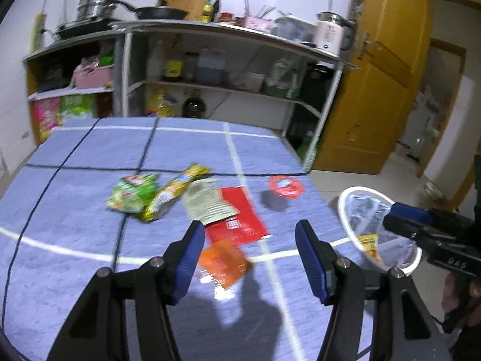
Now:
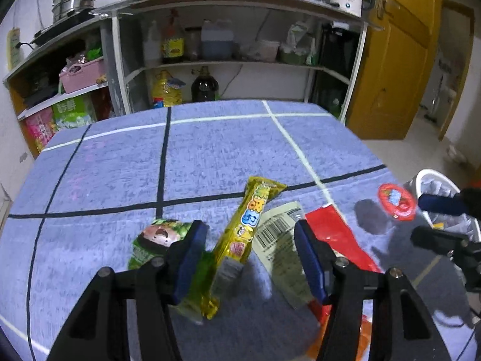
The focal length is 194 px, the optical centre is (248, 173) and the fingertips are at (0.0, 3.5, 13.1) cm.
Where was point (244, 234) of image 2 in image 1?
[177, 183]
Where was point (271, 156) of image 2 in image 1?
[215, 156]
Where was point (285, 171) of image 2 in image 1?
[219, 166]
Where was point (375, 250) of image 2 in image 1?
[270, 221]
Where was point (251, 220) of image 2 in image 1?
[184, 178]
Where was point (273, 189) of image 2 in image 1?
[204, 169]
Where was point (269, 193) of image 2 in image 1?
[200, 170]
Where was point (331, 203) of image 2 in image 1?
[242, 186]
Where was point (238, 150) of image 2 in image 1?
[193, 150]
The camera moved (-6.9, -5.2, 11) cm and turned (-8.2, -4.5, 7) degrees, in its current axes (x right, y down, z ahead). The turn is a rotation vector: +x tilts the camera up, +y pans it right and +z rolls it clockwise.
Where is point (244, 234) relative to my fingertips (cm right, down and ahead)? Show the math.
In image 1: (177, 183)
Lens distortion: small
Without the rotation = (177, 183) rotated by (8.2, 4.5, -7) degrees = (194, 163)
Shift in y = 163 - 234 = -71 px
Pixels from centre = 163 - 173 = -10 px
Depth = (focal length * move down - pixels from centre * move ahead) / shift = (194 * (-5.2) - (-10) * 11) / (-71) = (-1008.8 - (-110)) / (-71) = -898.8 / (-71) = 12.7 cm
Right of the camera = (x - centre x) * depth / focal length = (244 - 248) * 12.7 / 194 = -0.3 cm
Down from the camera = (y - centre y) * depth / focal length = (234 - 173) * 12.7 / 194 = 4.0 cm
From the fingertips = (right, down, depth) - fingertips = (-0.3, 4.0, 12.7) - (0.0, 3.5, 13.1) = (-0.3, 0.5, -0.4) cm
Between the fingers? yes
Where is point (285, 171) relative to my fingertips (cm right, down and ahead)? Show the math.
In image 1: (219, 166)
Lens distortion: small
Without the rotation = (219, 166) rotated by (8.2, 4.5, -7) degrees = (232, 141)
Shift in x = 232 - 285 = -53 px
Pixels from centre = 232 - 248 = -16 px
Depth = (focal length * move right - pixels from centre * move ahead) / shift = (194 * (-6.9) - (-16) * 11) / (-53) = (-1338.6 - (-176)) / (-53) = -1162.6 / (-53) = 21.9 cm
Right of the camera = (x - centre x) * depth / focal length = (285 - 248) * 21.9 / 194 = 4.2 cm
Down from the camera = (y - centre y) * depth / focal length = (171 - 173) * 21.9 / 194 = -0.2 cm
From the fingertips = (right, down, depth) - fingertips = (4.2, -0.2, 21.9) - (0.0, 3.5, 13.1) = (4.2, -3.7, 8.8) cm
Between the fingers? no
